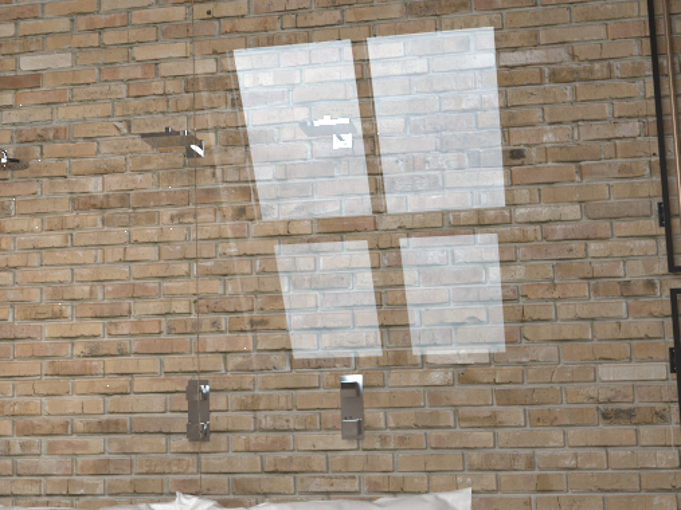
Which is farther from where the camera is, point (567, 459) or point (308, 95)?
point (308, 95)

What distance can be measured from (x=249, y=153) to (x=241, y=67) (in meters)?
0.29

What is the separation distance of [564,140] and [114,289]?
1.49 metres

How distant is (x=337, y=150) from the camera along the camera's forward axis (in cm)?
377

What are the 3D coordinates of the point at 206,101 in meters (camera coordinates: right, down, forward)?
(-0.44, -0.50, 3.85)

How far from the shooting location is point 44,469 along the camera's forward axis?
380 centimetres

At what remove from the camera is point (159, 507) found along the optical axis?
3533 mm

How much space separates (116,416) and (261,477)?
508 millimetres

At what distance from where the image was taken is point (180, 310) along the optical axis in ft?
12.4

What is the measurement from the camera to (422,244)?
3694mm

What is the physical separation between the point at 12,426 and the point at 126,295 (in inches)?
22.3

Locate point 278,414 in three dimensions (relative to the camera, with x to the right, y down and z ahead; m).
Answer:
(-0.19, 0.49, 3.70)

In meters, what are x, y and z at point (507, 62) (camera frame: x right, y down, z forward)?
(0.51, -0.60, 3.72)

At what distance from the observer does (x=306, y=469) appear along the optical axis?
3.67m

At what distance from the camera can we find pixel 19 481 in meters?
3.81

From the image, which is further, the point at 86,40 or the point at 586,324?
the point at 86,40

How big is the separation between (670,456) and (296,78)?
5.28 ft

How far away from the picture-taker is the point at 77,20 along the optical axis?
156 inches

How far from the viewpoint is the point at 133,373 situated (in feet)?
12.4

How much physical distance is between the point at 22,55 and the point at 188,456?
1466 millimetres
